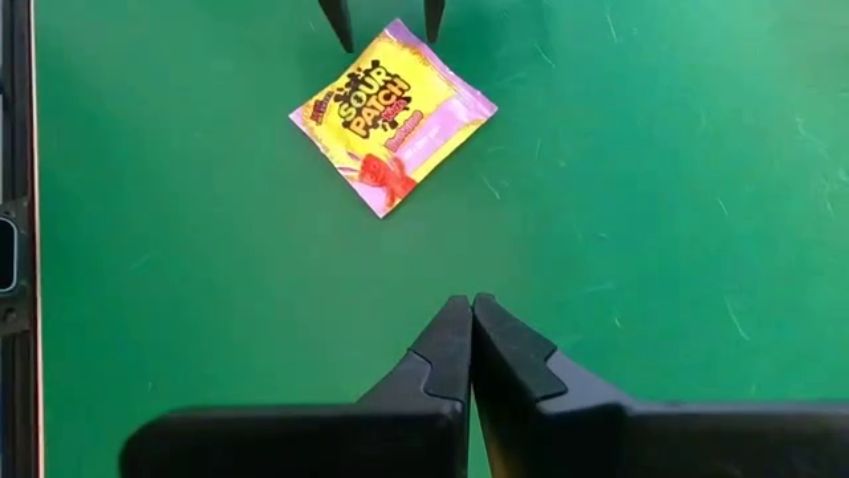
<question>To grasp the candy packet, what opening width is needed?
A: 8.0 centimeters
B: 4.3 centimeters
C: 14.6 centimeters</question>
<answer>A</answer>
